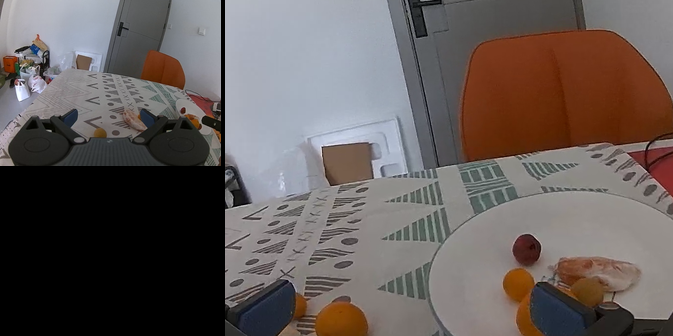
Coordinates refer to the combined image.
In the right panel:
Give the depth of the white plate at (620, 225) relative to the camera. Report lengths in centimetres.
It's roughly 27.4 cm from the lens.
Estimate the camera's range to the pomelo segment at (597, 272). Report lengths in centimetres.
It's roughly 23.8 cm from the lens.
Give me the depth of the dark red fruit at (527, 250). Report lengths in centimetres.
Somewhere near 28.5 cm.
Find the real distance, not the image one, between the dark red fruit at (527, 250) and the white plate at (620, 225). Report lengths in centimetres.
Best guess: 8.7 cm.
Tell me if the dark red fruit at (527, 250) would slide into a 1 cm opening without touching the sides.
no
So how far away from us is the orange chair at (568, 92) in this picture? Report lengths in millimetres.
Roughly 709 mm.
